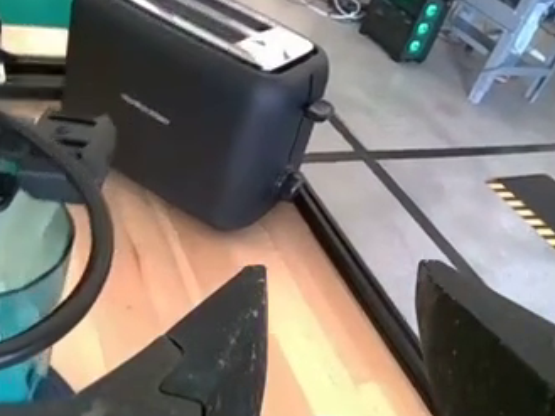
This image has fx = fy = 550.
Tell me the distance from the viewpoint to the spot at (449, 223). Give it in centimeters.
The camera is 220 centimeters from the spot at (449, 223).

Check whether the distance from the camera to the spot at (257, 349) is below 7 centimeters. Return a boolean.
False

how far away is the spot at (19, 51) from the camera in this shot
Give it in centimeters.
The depth is 68 centimeters.

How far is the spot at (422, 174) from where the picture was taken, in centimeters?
244 centimeters.

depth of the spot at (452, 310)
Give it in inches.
3 inches or so.

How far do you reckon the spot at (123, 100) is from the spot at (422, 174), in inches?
~82 inches

